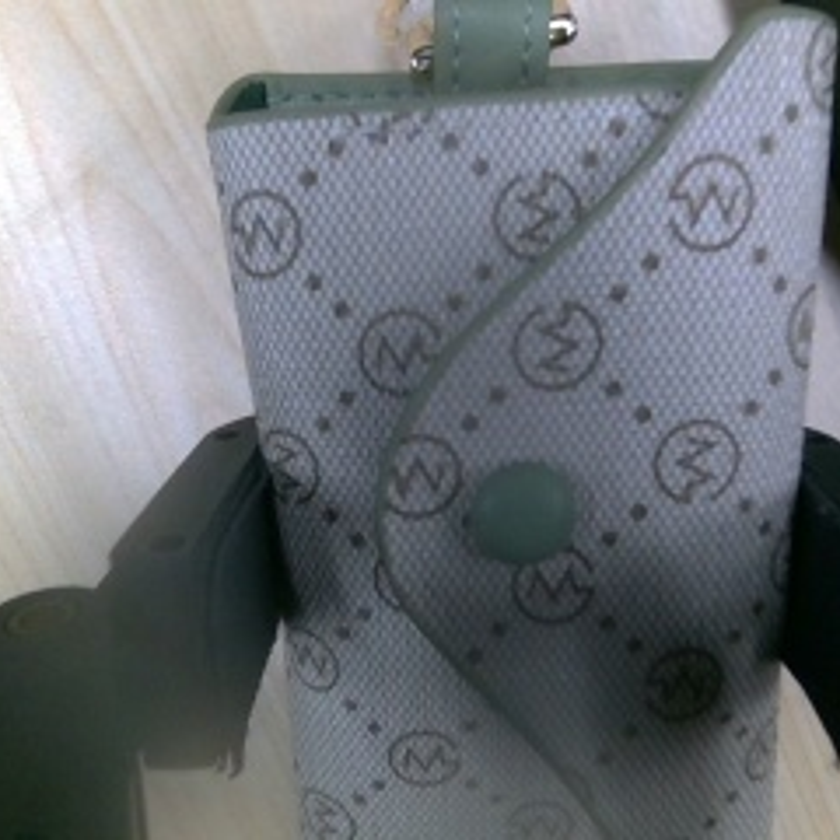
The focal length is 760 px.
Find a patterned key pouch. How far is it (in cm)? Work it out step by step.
Position in the image: (516, 474)
Endpoints: (257, 420), (799, 420)
Apparent size = 799 - 257 = 542 px
Real size ≈ 5.5 cm
Distance from the camera = focal length * real size / apparent size = 760 * 5.5 / 542 = 7.7 cm
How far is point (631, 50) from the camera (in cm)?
11.8
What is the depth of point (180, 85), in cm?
12.6
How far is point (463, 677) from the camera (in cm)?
8.2
